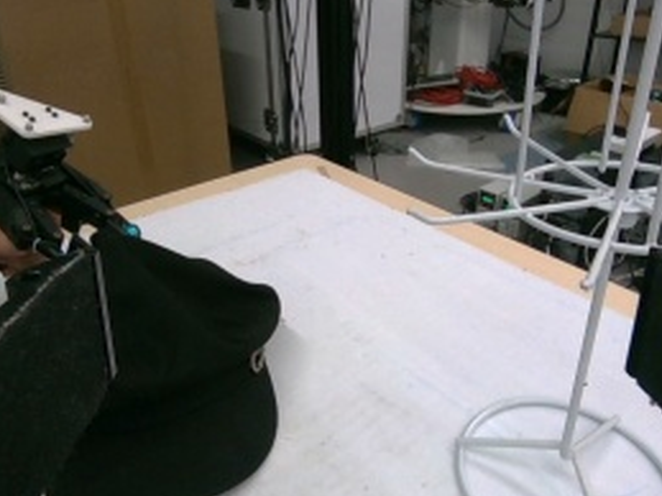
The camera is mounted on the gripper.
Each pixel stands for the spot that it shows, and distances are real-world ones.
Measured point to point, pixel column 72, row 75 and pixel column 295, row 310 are 1.83 metres apart.
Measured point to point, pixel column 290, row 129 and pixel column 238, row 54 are 0.60 metres apart.
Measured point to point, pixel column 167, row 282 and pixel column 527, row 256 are 0.39 metres apart.
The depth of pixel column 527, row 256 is 0.61 metres.
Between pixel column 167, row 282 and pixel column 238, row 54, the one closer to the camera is pixel column 167, row 282.
